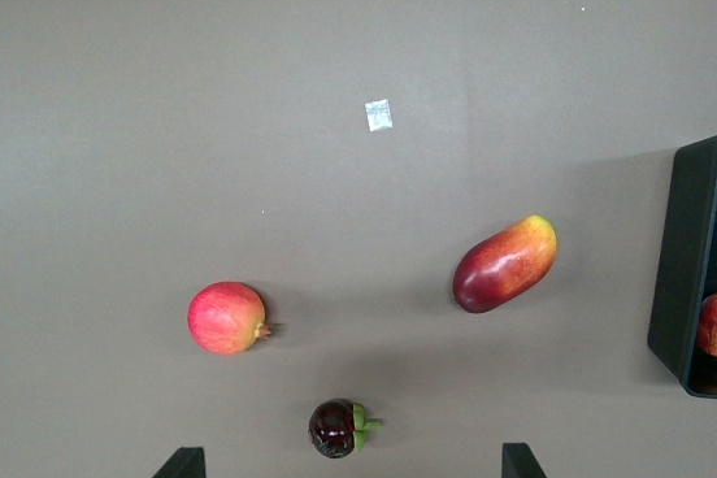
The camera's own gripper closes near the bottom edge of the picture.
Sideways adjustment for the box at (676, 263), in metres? 0.292m right
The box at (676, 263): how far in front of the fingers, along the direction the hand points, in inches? Around 13.1in
